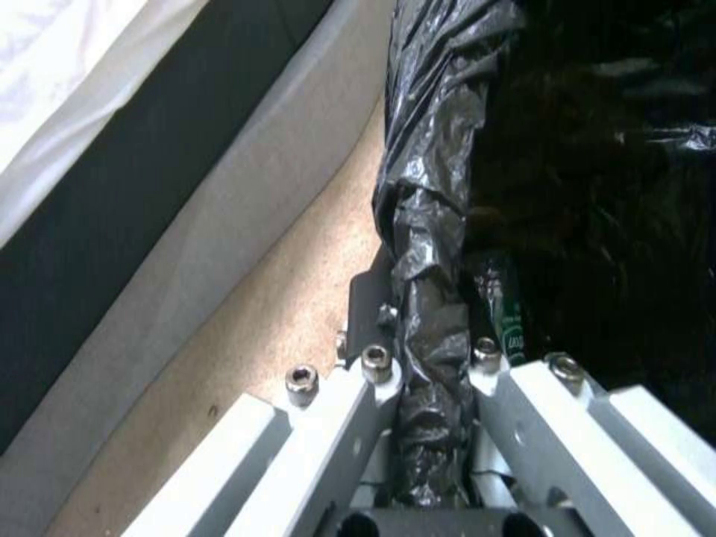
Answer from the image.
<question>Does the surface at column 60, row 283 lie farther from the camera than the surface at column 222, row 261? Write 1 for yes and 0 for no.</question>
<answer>0</answer>
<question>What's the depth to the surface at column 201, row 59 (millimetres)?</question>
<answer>Roughly 488 millimetres</answer>
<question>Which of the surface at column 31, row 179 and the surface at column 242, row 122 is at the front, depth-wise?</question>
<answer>The surface at column 31, row 179</answer>
